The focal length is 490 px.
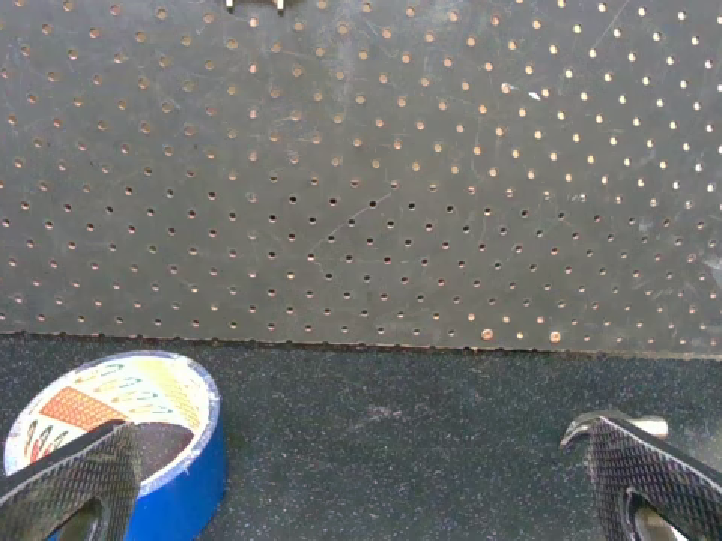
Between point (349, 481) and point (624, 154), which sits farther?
point (624, 154)

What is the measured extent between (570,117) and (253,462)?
0.279 m

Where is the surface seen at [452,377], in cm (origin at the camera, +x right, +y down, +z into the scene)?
(6.2, 7.3, 33.5)

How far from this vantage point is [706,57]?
30.4 cm

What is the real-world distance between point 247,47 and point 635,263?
0.294 metres

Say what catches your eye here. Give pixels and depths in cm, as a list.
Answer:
- pegboard [367, 179]: 31.3 cm

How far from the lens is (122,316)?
1.107 ft

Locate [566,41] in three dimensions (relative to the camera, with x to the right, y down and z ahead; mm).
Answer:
(123, -138, 294)

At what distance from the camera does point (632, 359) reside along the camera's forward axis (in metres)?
0.368

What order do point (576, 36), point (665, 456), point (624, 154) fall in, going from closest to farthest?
point (665, 456) → point (576, 36) → point (624, 154)

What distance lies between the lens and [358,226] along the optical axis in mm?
323

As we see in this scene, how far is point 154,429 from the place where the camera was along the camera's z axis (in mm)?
279

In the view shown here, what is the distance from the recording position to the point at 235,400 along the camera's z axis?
0.992ft

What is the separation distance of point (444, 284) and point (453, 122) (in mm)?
108

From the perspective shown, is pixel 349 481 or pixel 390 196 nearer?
pixel 349 481

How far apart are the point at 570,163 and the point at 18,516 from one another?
12.93 inches

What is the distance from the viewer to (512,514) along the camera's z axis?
25.0 centimetres

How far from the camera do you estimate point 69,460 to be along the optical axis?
0.251 feet
